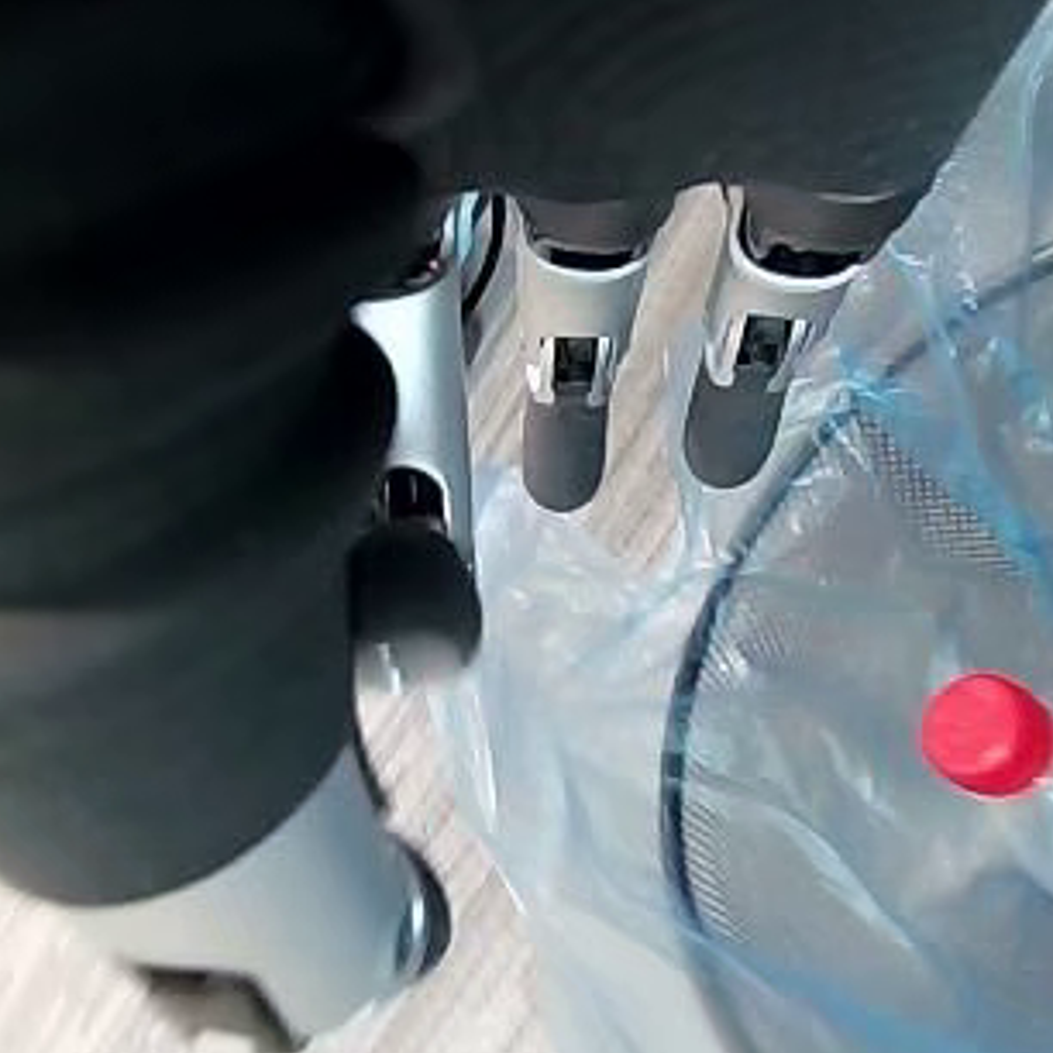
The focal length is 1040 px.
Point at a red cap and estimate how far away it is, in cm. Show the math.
Location: (985, 727)
Opposite edges: (951, 783), (1026, 689)
Size in pixels = sqrt((1026 - 951)^2 + (783 - 689)^2) = 120 px
Physical size: about 2.9 cm
Depth = focal length * physical size / size in pixels = 1040 * 2.9 / 120 = 25.1 cm
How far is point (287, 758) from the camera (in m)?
0.076
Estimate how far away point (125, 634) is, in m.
0.065
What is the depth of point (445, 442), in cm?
13.1
